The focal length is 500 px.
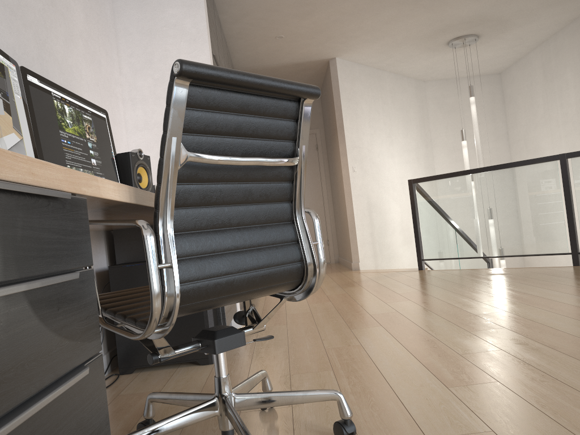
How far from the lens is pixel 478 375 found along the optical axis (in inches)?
72.0

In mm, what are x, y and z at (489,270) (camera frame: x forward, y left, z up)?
(4818, -1910, -508)

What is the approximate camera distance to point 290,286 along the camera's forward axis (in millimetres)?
1450

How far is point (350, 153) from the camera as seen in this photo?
20.9 ft

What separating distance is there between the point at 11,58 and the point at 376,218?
542 centimetres

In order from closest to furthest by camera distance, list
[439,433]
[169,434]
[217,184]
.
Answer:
[217,184] < [439,433] < [169,434]

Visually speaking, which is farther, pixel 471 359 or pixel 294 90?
pixel 471 359

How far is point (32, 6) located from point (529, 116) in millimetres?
6895

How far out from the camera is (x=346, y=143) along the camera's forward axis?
633cm

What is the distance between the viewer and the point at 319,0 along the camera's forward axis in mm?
4699

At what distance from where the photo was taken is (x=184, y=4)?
3324 mm

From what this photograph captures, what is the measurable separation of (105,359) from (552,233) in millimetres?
3951

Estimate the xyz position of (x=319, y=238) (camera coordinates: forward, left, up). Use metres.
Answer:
(1.48, -0.09, -0.06)

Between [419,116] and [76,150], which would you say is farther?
[419,116]

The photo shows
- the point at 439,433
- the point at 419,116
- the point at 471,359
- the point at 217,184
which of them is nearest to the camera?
the point at 217,184

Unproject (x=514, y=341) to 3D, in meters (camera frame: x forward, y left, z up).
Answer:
(2.23, -1.00, -0.55)

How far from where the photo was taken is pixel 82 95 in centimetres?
259

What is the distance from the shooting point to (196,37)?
10.9 ft

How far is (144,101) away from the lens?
3.30 meters

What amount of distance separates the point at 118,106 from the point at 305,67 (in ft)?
12.7

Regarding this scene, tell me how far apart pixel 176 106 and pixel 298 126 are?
0.41 meters

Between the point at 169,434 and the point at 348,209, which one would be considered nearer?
the point at 169,434

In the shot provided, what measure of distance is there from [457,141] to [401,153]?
1.29 metres
